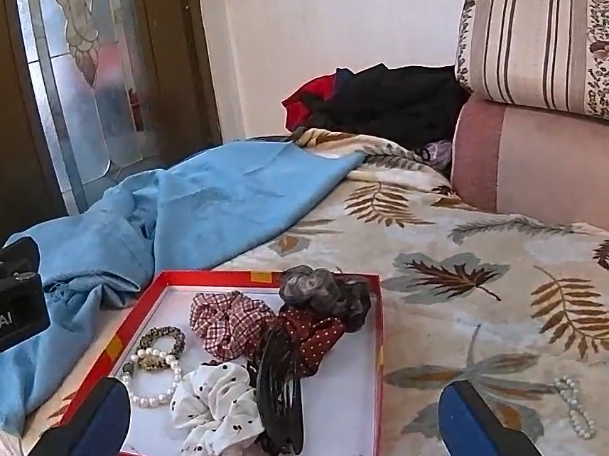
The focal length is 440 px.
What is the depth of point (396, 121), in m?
0.864
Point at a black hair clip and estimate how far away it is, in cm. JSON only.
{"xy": [281, 392], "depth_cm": 33.5}
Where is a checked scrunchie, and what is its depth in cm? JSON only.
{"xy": [228, 321], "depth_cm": 42.6}
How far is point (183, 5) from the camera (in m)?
1.184
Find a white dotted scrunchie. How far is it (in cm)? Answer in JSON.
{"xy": [214, 406], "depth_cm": 32.4}
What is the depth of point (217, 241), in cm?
62.1
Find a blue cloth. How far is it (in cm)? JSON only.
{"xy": [164, 214], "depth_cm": 65.8}
